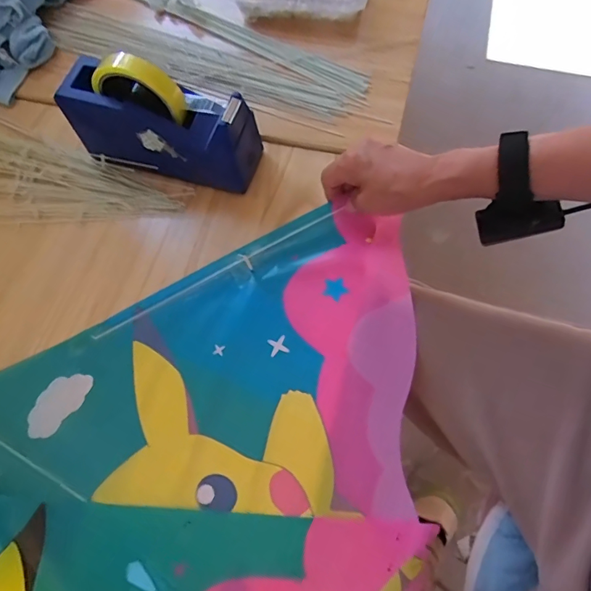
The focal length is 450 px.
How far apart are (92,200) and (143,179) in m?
0.064

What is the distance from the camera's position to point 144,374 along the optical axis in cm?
45.5

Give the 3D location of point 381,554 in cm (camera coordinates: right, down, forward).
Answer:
(7.4, 22.3, 39.3)

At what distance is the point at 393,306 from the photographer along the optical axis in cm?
46.9

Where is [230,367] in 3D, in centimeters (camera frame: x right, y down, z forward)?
(-6.5, 7.2, 45.5)

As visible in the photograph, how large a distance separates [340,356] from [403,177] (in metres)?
0.179

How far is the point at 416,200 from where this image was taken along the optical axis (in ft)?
1.337

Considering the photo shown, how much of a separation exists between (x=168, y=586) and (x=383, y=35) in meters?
0.663

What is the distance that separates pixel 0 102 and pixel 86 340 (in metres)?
0.369

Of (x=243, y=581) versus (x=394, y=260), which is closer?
(x=243, y=581)

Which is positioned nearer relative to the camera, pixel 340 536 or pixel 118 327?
pixel 340 536

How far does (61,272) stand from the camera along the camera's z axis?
50.2cm

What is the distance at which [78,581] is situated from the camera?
38.6 cm

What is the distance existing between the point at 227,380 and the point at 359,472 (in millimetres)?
152

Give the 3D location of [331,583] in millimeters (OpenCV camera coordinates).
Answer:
(30, 242, 382)

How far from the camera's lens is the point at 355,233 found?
1.625 ft

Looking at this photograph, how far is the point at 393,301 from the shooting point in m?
0.471

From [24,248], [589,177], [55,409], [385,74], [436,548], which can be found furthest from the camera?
[436,548]

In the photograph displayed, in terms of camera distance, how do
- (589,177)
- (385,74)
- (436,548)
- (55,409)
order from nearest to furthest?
(589,177)
(55,409)
(385,74)
(436,548)

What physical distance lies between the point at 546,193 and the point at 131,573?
0.480 m

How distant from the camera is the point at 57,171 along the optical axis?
545 millimetres

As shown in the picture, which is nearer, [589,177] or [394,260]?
[589,177]

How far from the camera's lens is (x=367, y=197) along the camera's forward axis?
0.430 metres
